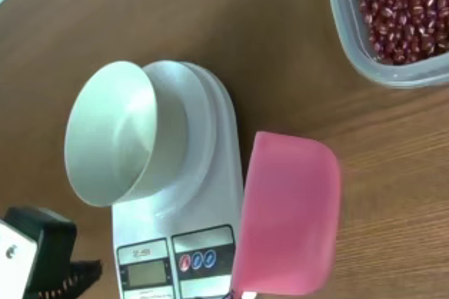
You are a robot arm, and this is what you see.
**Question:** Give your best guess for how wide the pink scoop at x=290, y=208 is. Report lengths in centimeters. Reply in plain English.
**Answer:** Looks like 2.2 cm.

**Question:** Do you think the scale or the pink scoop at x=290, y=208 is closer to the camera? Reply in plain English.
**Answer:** The pink scoop, I think.

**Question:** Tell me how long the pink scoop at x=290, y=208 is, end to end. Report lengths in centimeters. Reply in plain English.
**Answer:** Roughly 3.6 cm.

